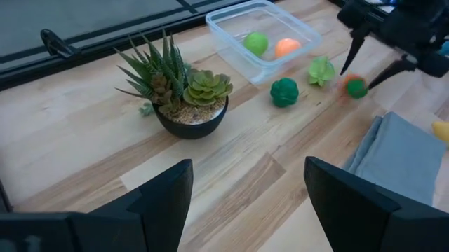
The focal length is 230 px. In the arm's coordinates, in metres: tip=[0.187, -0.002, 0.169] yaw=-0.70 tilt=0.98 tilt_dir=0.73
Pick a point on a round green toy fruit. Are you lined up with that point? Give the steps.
Round green toy fruit: at (284, 92)
Going straight down, the gripper lands at: (204, 237)
Error right in the picture ≈ 0.116 m
Error up in the picture ≈ 0.214 m
Picture right, in the arm's axes = (cos(yaw), sin(yaw)) = (cos(-0.70), sin(-0.70)) = (0.765, -0.644)
Picture up, in the arm's axes = (-sin(yaw), cos(yaw)) = (0.644, 0.765)
Move = error right * picture right + error up * picture up = 0.116 * (0.765, -0.644) + 0.214 * (0.644, 0.765) = (0.227, 0.089) m
Goal = tip + move = (0.187, -0.002) + (0.227, 0.089) = (0.414, 0.087) m
Distance to move = sqrt(0.227^2 + 0.089^2) = 0.244 m
Lined up (within 0.02 m)? 0.244 >= 0.02, so no
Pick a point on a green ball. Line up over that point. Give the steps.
Green ball: at (256, 39)
Going straight down, the gripper lands at: (204, 237)
Error right in the picture ≈ 0.078 m
Error up in the picture ≈ 0.344 m
Picture right, in the arm's axes = (cos(yaw), sin(yaw)) = (cos(-0.70), sin(-0.70)) = (0.765, -0.644)
Picture up, in the arm's axes = (-sin(yaw), cos(yaw)) = (0.644, 0.765)
Move = error right * picture right + error up * picture up = 0.078 * (0.765, -0.644) + 0.344 * (0.644, 0.765) = (0.281, 0.213) m
Goal = tip + move = (0.187, -0.002) + (0.281, 0.213) = (0.468, 0.211) m
Distance to move = sqrt(0.281^2 + 0.213^2) = 0.353 m
Lined up before the move (within 0.02 m)? 0.353 >= 0.02, so no
